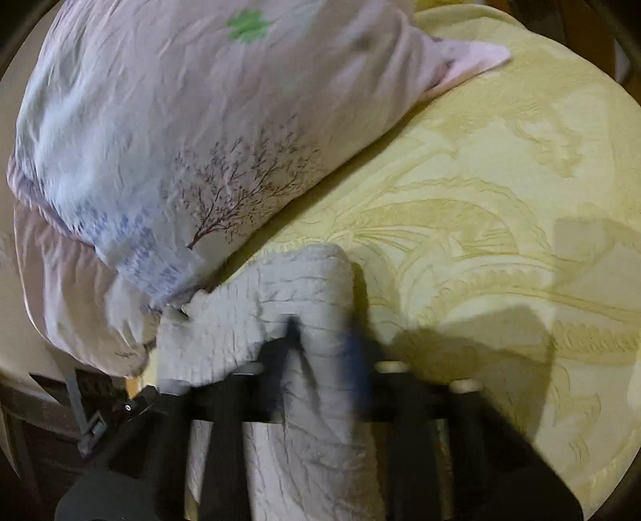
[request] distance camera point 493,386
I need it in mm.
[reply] 87
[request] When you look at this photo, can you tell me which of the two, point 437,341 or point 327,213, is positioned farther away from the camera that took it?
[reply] point 327,213
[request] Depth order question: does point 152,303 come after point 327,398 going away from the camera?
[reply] yes
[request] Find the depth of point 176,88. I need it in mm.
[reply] 100
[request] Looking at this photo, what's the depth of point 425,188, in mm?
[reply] 140
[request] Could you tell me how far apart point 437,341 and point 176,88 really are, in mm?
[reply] 206
